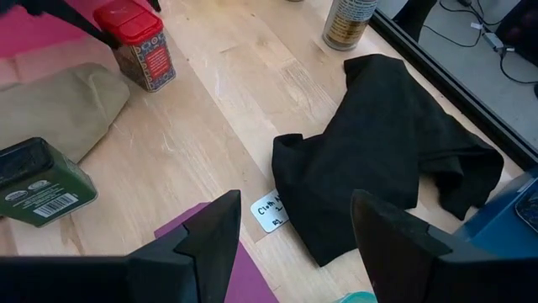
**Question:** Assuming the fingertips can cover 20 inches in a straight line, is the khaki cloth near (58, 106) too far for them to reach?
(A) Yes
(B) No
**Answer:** B

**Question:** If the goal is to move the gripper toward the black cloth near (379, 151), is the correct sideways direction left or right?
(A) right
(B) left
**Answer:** A

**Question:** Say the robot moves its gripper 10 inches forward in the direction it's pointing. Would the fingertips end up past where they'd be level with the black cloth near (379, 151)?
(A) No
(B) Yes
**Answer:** B

